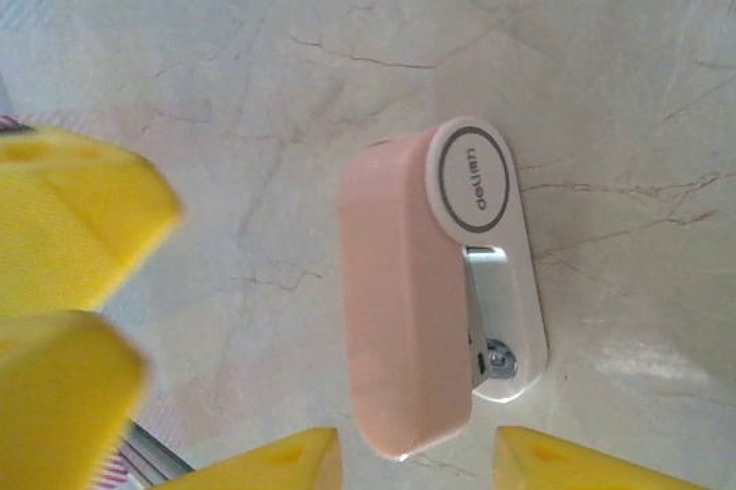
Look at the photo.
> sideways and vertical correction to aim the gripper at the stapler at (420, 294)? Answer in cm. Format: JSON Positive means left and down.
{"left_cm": -0.1, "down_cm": -2.2}
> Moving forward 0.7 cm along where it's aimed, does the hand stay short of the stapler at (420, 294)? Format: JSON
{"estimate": true}
